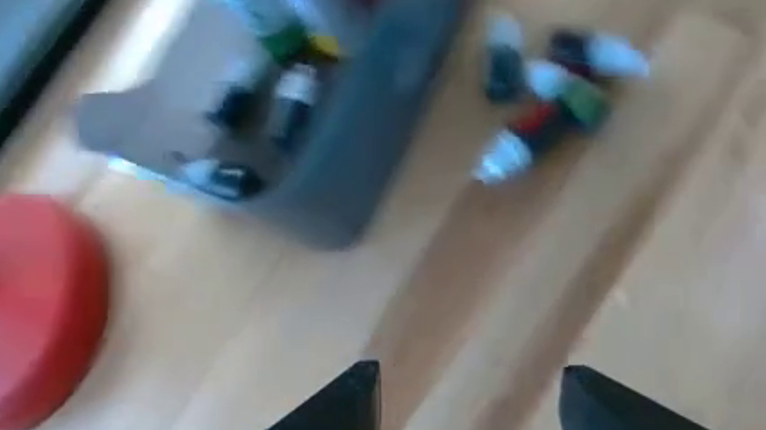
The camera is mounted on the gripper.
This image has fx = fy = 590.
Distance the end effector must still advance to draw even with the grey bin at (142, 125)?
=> 22.1 centimeters
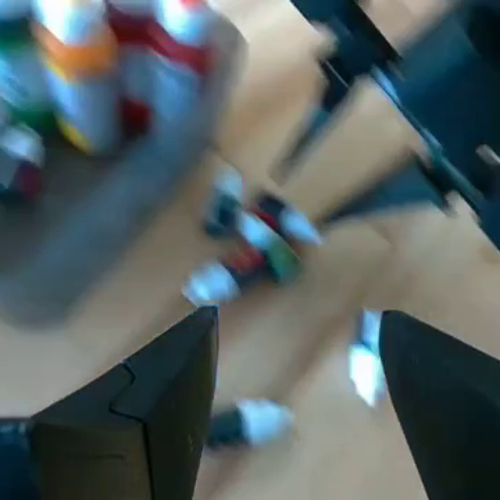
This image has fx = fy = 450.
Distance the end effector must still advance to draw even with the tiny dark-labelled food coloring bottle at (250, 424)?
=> 8.5 centimeters
